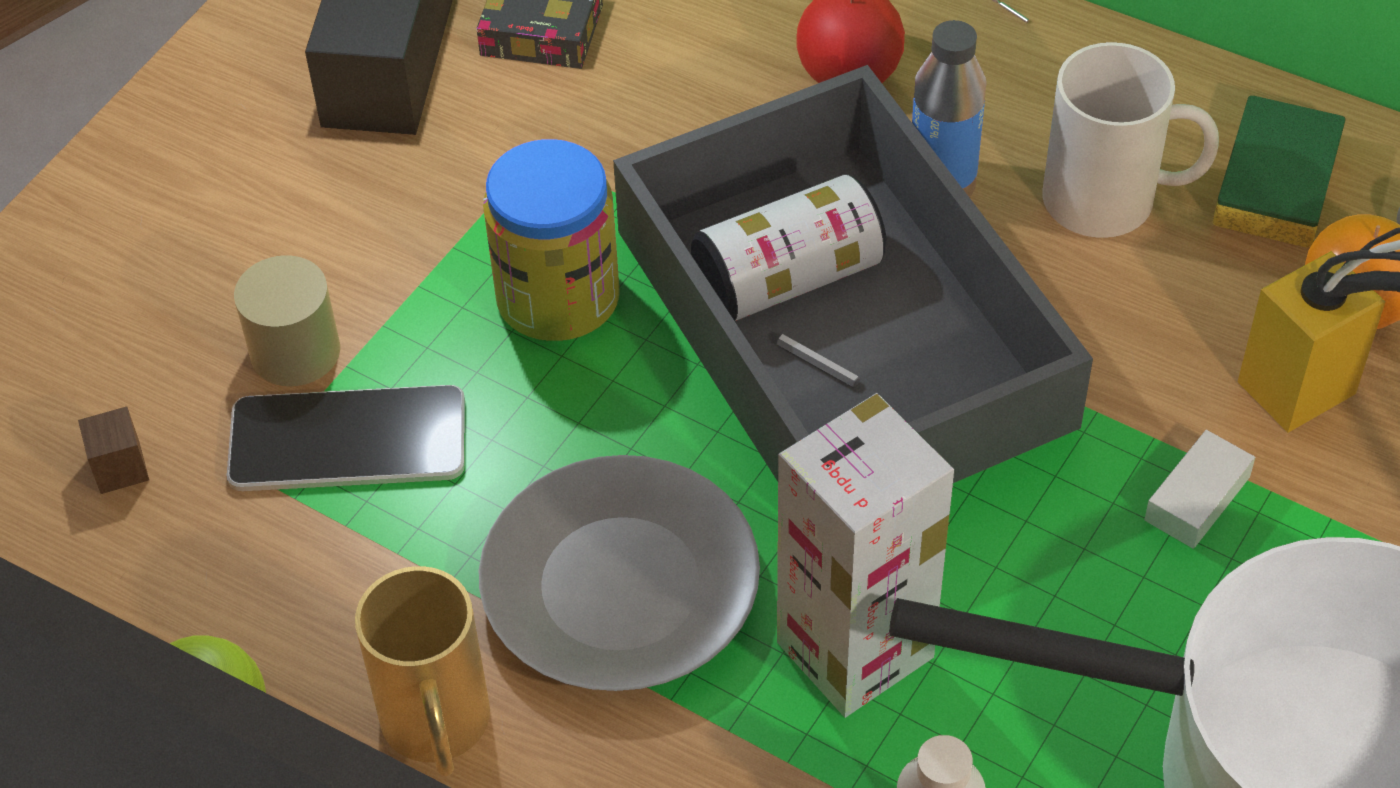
Which has the larger distance to the camera, the mug at column 429, row 689 or the phone at column 347, row 438? Answer: the phone
What's the distance from my viewpoint to the block at column 1199, row 488? Use centimetres. Answer: 155 centimeters
Work out how far the spot at column 448, row 55 is from the camera's viewpoint. Use centimetres. Answer: 183 centimeters
Work out which of the spot at column 1369, row 751 and the spot at column 1208, row 34 is closer to the camera. Answer: the spot at column 1369, row 751
How far does the camera sit from the spot at column 642, row 225? Use centimetres. Answer: 165 centimeters
camera to the spot at column 609, row 629 distance pls
Use centimetres. Answer: 151 centimeters
